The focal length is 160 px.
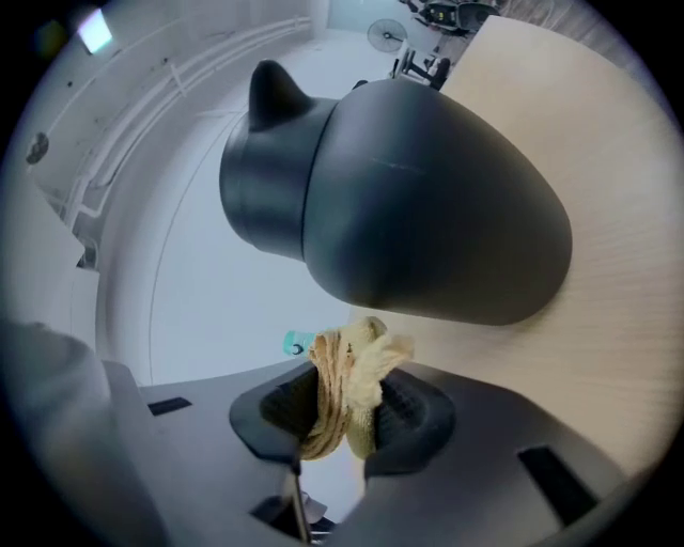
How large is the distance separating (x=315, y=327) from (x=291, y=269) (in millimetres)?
369

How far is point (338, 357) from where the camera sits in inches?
3.38

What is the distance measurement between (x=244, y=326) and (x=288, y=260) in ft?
1.592

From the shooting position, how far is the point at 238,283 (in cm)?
89.5

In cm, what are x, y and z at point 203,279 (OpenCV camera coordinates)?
(-91.5, 3.0, 86.9)

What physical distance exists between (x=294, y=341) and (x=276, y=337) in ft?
2.137

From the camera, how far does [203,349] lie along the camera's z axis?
0.811 m

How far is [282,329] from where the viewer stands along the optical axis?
89.4cm

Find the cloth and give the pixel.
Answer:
[347, 386]

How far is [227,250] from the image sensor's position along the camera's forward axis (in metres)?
0.910

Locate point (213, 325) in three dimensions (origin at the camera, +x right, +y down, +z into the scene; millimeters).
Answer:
(-826, 320, 843)

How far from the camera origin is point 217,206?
0.935 meters

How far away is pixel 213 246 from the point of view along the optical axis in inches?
35.48

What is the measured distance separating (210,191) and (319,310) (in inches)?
47.21

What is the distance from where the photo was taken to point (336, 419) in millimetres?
79
